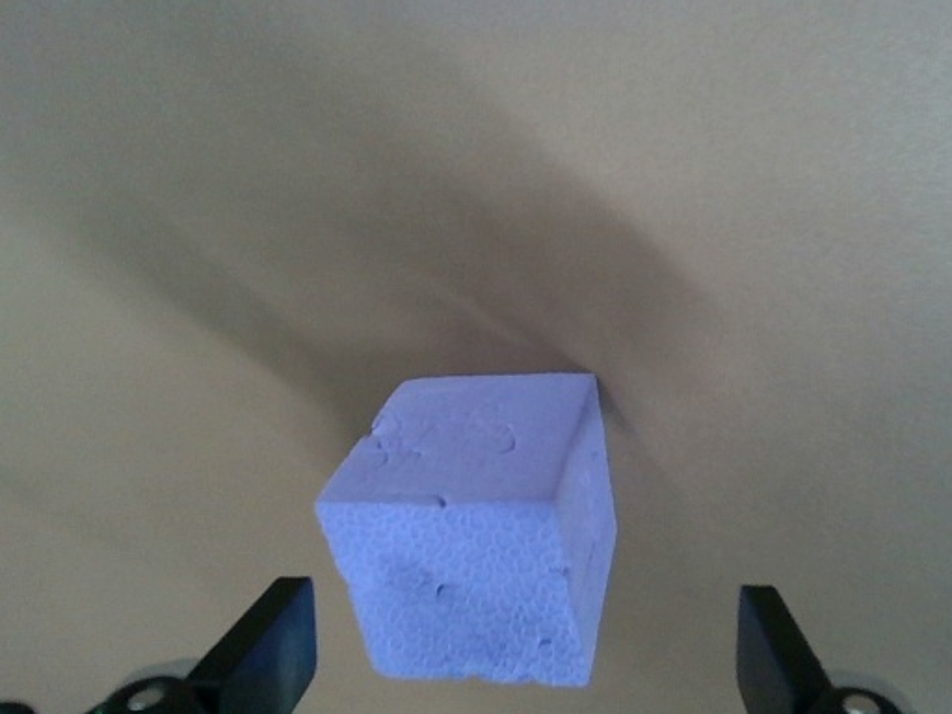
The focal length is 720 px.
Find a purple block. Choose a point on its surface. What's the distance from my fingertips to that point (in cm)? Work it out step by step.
Where the fingertips would meet: pixel (527, 619), depth ~ 16.4 cm
Purple block: pixel (469, 523), depth ~ 15.2 cm
Forward = object depth - fingertip depth = 15.2 - 16.4 = -1.2 cm
Right of the fingertips ~ -1.1 cm
Down from the fingertips ~ -2.5 cm
Total distance = sqrt(forward**2 + right**2 + down**2) = sqrt((-1.2)**2 + (-1.1)**2 + (-2.5)**2) = 3.0 cm
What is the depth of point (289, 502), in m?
0.241
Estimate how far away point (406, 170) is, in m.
0.184
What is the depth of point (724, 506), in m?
0.214
